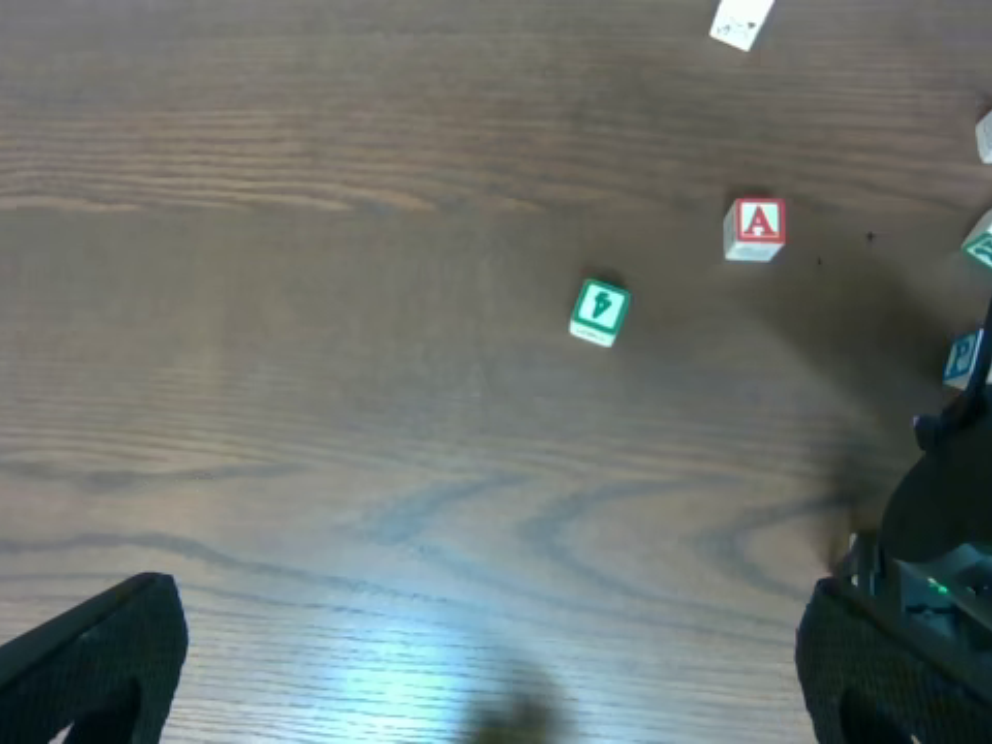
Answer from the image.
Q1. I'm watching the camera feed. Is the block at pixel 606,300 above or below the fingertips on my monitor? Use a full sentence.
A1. The block at pixel 606,300 appears above the fingertips in the shot.

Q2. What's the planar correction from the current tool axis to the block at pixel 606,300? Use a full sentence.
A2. The gripper should go 75 millimetres to the right and 70 millimetres down.

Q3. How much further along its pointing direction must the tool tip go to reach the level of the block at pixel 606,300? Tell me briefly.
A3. Around 320 millimetres forward.

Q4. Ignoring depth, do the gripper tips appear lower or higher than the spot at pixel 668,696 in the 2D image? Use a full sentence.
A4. The gripper tips are higher in the 2D image.

